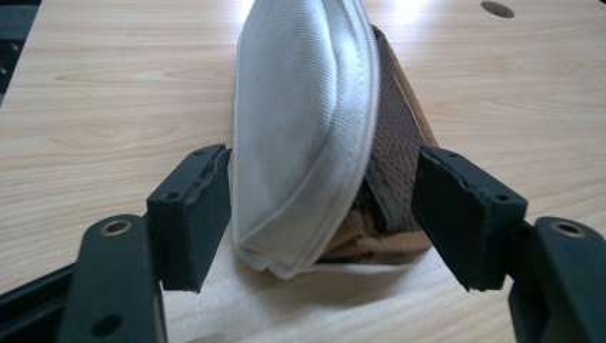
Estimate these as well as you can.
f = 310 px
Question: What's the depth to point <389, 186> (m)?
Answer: About 0.153 m

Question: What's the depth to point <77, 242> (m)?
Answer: About 0.161 m

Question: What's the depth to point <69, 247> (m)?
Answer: About 0.158 m

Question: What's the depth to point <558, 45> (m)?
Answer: About 0.399 m

